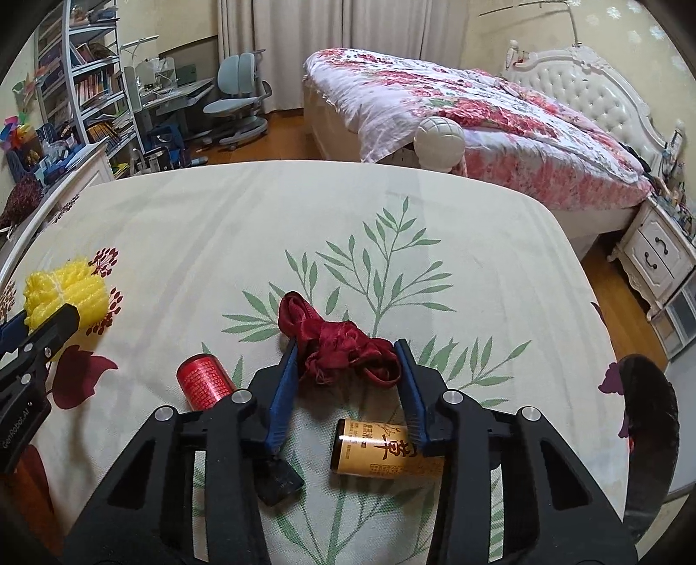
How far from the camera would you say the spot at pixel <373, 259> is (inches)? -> 6.8 in
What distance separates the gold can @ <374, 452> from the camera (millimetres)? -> 82 mm
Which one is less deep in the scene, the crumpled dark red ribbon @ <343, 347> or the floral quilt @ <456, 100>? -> the crumpled dark red ribbon
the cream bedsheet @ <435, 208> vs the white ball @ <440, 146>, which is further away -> the white ball
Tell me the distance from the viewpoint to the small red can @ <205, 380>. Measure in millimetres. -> 96 mm
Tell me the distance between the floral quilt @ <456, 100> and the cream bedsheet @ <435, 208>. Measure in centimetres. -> 48.3 cm
